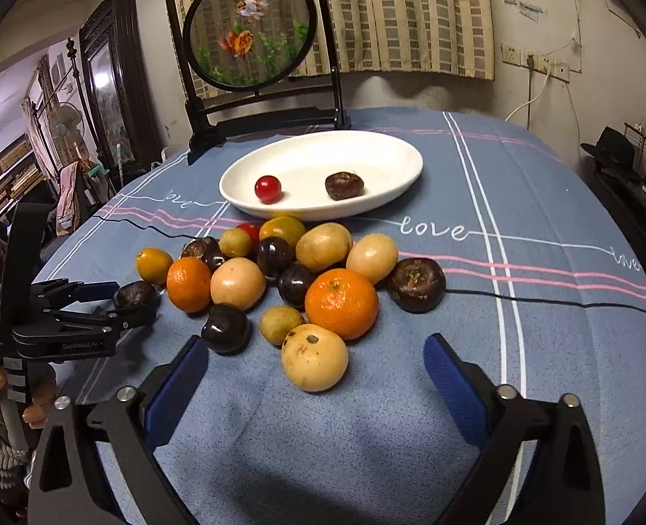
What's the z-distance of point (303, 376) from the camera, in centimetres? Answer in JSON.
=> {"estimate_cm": 13}
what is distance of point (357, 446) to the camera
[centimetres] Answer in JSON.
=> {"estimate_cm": 11}
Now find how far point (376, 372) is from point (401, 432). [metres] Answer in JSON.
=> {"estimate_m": 0.04}
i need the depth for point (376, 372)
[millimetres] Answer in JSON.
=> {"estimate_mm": 147}
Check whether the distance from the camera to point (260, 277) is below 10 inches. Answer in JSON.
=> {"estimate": true}
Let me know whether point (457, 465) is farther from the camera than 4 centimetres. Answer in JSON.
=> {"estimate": true}
